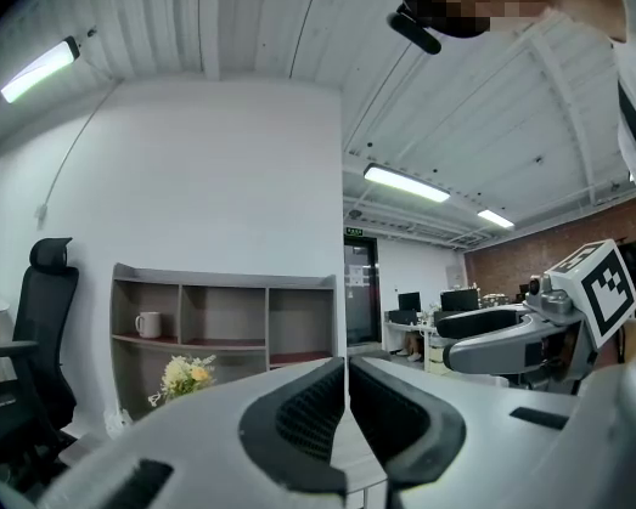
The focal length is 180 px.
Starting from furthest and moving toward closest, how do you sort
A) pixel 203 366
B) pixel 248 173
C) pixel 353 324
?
pixel 353 324 → pixel 248 173 → pixel 203 366

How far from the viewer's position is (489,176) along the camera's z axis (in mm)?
1899

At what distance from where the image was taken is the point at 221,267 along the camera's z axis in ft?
2.421

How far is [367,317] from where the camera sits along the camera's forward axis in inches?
140.41

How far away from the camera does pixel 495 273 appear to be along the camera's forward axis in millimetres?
3336

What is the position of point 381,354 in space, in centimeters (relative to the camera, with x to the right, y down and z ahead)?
(117.2, 191.3, 306.5)

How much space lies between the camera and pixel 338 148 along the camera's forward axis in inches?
42.00

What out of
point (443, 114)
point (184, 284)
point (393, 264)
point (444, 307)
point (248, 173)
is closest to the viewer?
point (184, 284)

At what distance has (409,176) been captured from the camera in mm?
1719

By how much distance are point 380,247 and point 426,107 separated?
292.1cm

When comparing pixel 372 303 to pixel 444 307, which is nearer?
pixel 444 307

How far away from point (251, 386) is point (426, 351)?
123.44 inches

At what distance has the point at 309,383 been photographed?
2.92 inches

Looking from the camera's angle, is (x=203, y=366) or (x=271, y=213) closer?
(x=203, y=366)

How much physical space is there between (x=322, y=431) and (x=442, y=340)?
300.3cm

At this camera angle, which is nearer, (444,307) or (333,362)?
(333,362)

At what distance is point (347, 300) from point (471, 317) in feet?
11.632

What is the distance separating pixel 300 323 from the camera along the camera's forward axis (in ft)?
2.458

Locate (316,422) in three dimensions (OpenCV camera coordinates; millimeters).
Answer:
(-3, 80, 68)

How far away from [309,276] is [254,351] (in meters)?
0.391

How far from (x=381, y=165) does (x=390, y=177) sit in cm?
17.9

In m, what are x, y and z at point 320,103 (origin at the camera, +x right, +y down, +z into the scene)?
(-0.015, -1.109, 1.159)

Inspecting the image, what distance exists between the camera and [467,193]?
238.6 cm
